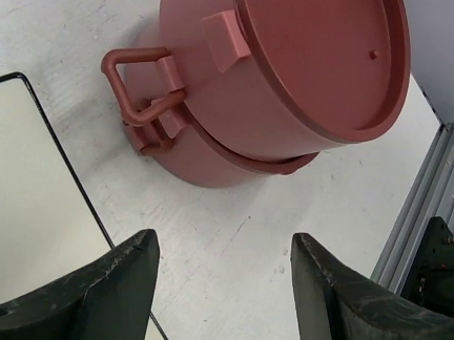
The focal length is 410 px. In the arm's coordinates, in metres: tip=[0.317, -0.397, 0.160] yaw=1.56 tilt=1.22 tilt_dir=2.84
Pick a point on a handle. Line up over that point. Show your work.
Handle: pixel (135, 117)
Going straight down, the gripper lands at: (90, 262)
Error right in the image: about -0.010 m (as if seen from straight overhead; perspective puts the point's pixel right of the landing spot)
Error up in the image: about 0.069 m
Image right, in the arm's axes = (cos(yaw), sin(yaw)) = (cos(1.56), sin(1.56)) = (0.011, 1.000)
Image up, in the arm's axes = (-sin(yaw), cos(yaw)) = (-1.000, 0.011)
Move = error right * image right + error up * image up = -0.010 * (0.011, 1.000) + 0.069 * (-1.000, 0.011) = (-0.069, -0.009) m
Target = tip + move = (0.317, -0.397) + (-0.069, -0.009) = (0.248, -0.406) m
Length of the move = sqrt((-0.069)^2 + (-0.009)^2) = 0.070 m
Lined up before moving (within 0.02 m)? 0.070 >= 0.02, so no
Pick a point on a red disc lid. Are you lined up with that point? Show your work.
Red disc lid: pixel (322, 9)
Going straight down, the gripper lands at: (90, 262)
Error right in the image: about 0.071 m
Error up in the image: about 0.134 m
Image right, in the arm's axes = (cos(yaw), sin(yaw)) = (cos(1.56), sin(1.56)) = (0.011, 1.000)
Image up, in the arm's axes = (-sin(yaw), cos(yaw)) = (-1.000, 0.011)
Move = error right * image right + error up * image up = 0.071 * (0.011, 1.000) + 0.134 * (-1.000, 0.011) = (-0.133, 0.072) m
Target = tip + move = (0.317, -0.397) + (-0.133, 0.072) = (0.184, -0.325) m
Length of the move = sqrt((-0.133)^2 + 0.072^2) = 0.151 m
Lined up (within 0.02 m)? 0.151 >= 0.02, so no
